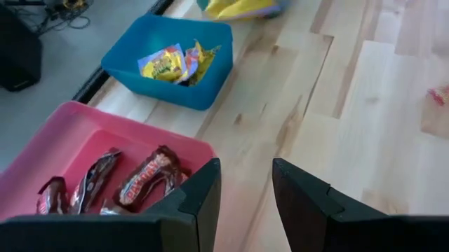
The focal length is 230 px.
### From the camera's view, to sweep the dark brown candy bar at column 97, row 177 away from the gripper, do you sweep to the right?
no

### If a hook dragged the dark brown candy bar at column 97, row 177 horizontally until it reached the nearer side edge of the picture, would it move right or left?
left

